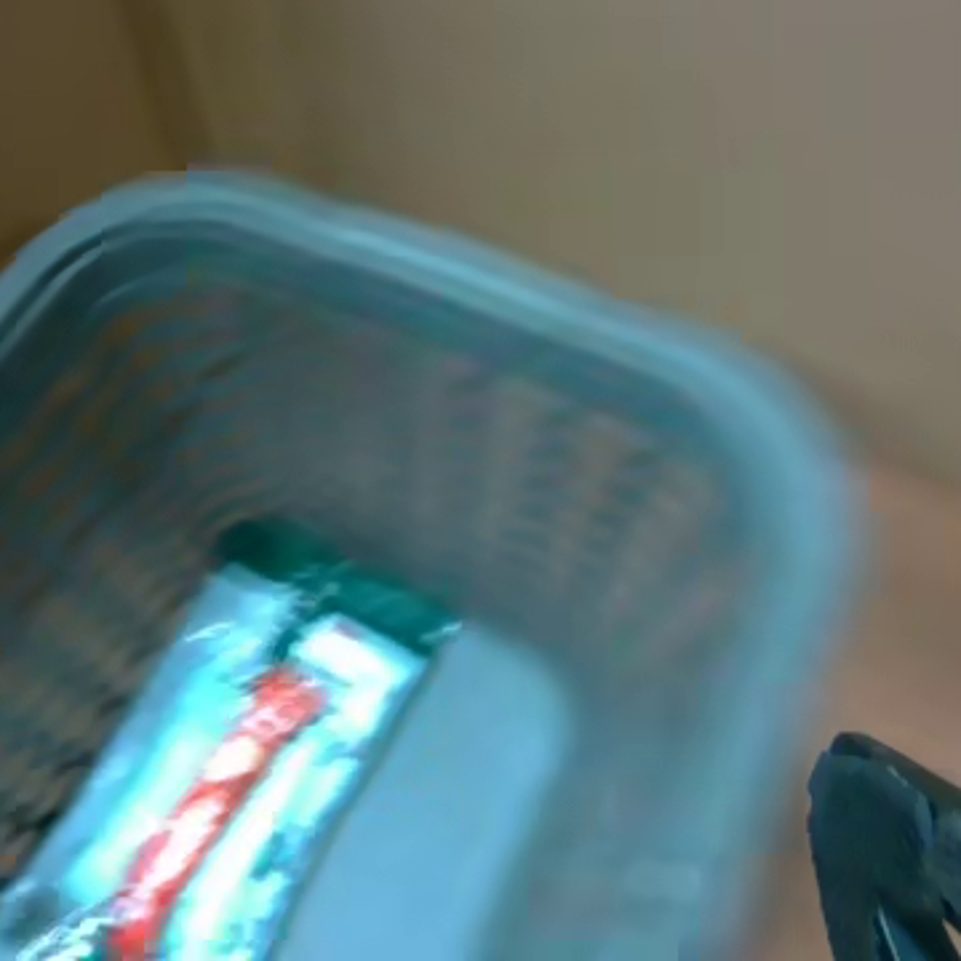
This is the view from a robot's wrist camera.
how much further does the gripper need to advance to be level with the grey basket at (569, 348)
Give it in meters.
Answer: 0.205
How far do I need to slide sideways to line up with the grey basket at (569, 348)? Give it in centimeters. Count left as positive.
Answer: -7.0
